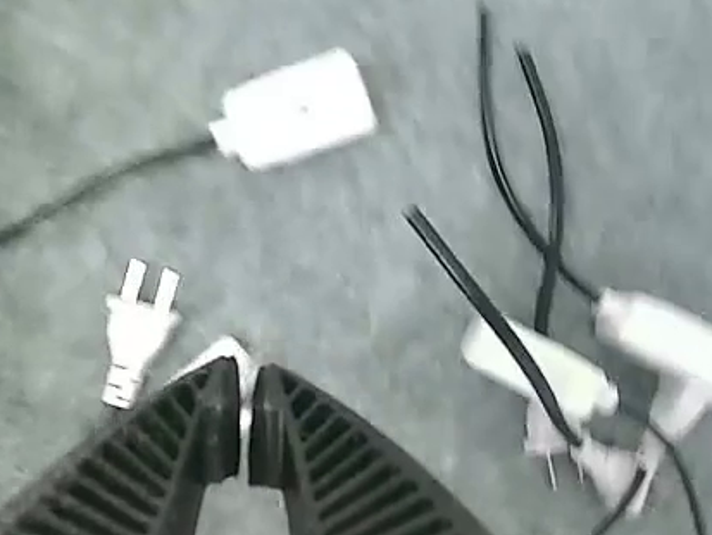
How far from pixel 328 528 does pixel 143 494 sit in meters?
0.02

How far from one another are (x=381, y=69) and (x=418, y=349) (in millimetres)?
111

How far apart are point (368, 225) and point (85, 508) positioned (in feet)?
0.73

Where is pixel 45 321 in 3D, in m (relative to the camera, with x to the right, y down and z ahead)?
(-0.113, 0.020, 0.277)

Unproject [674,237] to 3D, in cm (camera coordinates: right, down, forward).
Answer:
(13.3, -1.3, 33.6)

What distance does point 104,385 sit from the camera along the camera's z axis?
0.925ft

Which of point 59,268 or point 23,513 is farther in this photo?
point 59,268

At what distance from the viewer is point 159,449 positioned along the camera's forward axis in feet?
0.34

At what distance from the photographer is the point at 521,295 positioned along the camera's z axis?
12.58 inches

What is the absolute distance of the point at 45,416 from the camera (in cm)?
27.7

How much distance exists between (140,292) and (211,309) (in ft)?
0.09

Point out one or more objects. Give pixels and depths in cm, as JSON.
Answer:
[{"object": "outlet socket", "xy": [293, 113], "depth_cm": 27.9}]

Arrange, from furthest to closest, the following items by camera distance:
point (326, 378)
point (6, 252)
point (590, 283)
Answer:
point (590, 283), point (326, 378), point (6, 252)

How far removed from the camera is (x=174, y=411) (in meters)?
0.11

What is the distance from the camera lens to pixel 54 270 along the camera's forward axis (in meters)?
0.28

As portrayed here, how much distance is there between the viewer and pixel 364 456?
0.349 ft

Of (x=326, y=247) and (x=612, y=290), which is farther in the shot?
(x=612, y=290)

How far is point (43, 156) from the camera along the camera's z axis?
27.7 centimetres
